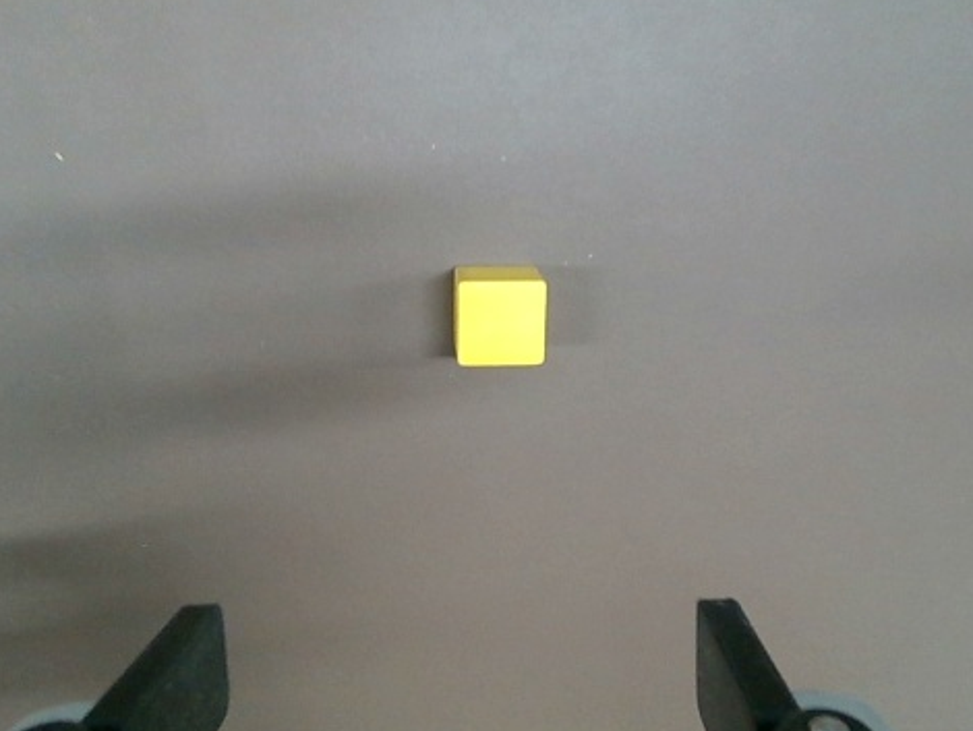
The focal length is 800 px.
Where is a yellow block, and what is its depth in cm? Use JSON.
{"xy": [497, 299], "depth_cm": 45.7}
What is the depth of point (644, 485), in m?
0.542
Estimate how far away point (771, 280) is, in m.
0.515
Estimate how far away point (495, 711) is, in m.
0.574
